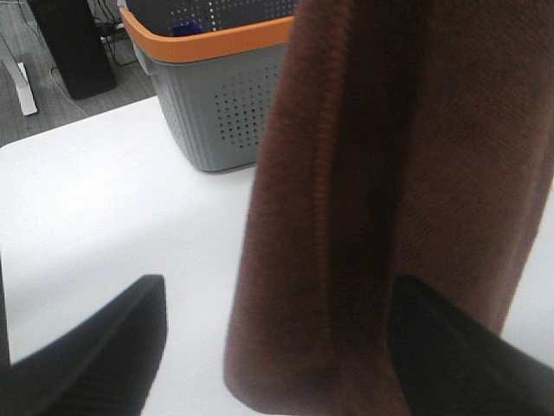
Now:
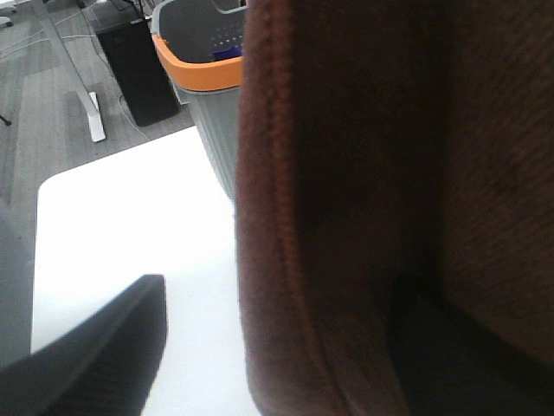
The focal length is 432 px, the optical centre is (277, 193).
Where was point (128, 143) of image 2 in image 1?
[63, 117]
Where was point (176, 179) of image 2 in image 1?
[141, 140]
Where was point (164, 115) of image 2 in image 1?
[101, 89]
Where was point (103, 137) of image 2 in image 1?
[34, 110]
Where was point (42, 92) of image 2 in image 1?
out of view
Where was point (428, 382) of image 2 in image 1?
on the gripper
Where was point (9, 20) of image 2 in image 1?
out of view
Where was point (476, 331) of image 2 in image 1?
on the gripper
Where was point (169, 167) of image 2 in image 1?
[133, 129]
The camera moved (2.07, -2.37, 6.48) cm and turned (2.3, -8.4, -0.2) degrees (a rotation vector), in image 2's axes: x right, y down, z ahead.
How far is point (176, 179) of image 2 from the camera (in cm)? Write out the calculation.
In image 1: (141, 140)
Lens distortion: small
With the camera's turn undone = (141, 140) rotated by (-2.3, 8.4, 0.2) degrees = (209, 159)
Disparity in x = 209 - 176 = 33 px
Pixels from centre = 209 - 277 = -68 px
Depth = (focal length · move right - pixels from centre · move ahead) / disparity = (432 · 2.07 - (-68) · 6.48) / 33 = (894.24 - (-440.64)) / 33 = 1334.88 / 33 = 40.5 cm
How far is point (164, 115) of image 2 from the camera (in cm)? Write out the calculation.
In image 1: (101, 89)
Lens distortion: small
With the camera's turn undone = (101, 89) rotated by (-2.3, 8.4, 0.2) degrees = (173, 111)
Disparity in x = 173 - 164 = 9 px, too small to triangulate
Estimated depth ≈ 176.6 cm
